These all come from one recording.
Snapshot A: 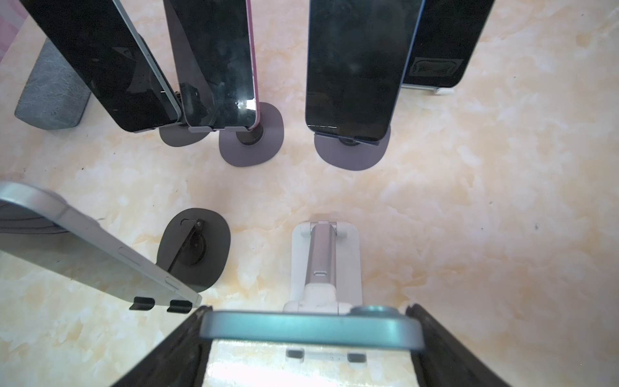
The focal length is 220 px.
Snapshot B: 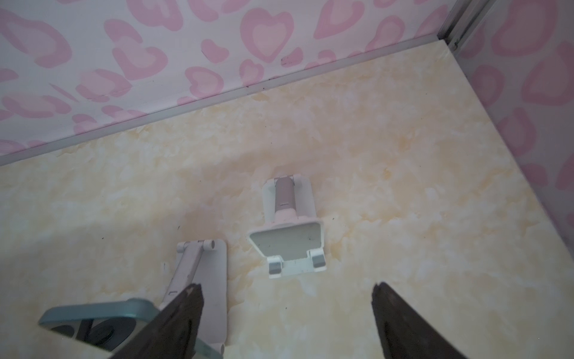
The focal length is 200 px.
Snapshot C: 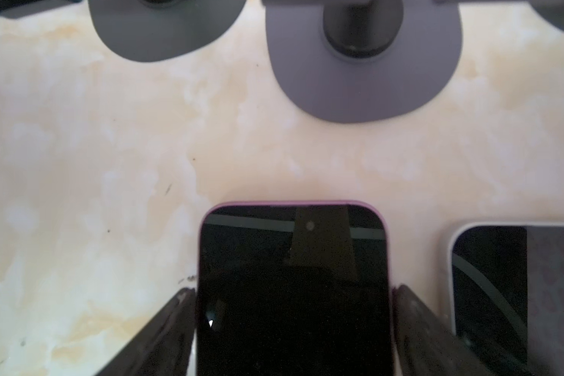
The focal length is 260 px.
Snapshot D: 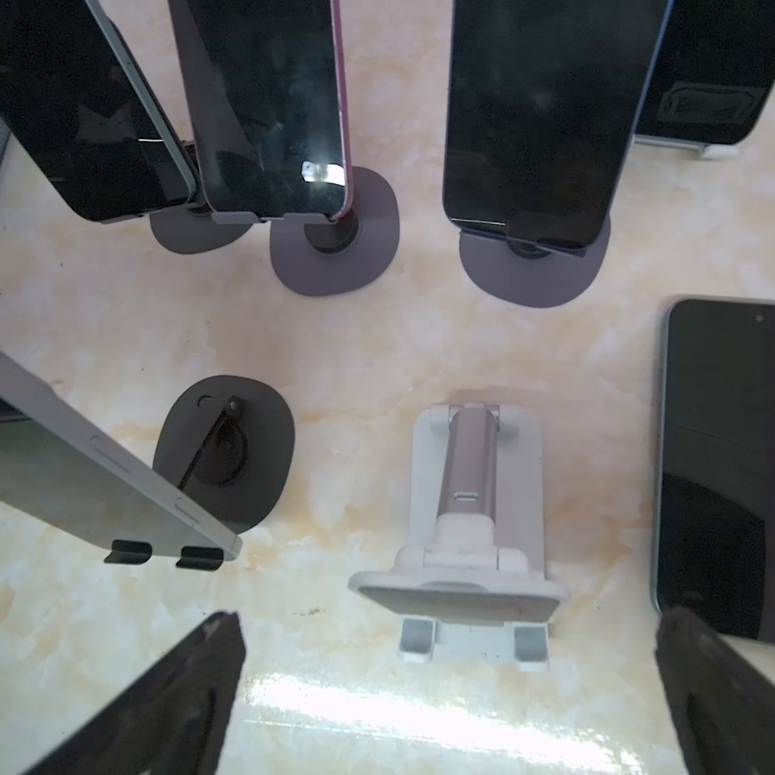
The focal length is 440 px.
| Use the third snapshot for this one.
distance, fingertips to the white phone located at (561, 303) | 0.091 m |
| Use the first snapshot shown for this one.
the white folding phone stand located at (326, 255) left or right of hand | right |
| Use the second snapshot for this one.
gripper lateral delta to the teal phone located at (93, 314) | left 0.110 m |
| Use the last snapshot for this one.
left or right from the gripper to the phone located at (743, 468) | right |
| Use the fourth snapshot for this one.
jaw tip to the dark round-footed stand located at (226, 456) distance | 0.187 m |
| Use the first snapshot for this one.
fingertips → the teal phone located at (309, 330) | 0.036 m |
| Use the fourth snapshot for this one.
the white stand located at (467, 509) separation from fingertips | 0.064 m |
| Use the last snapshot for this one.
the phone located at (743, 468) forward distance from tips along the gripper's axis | 0.101 m |
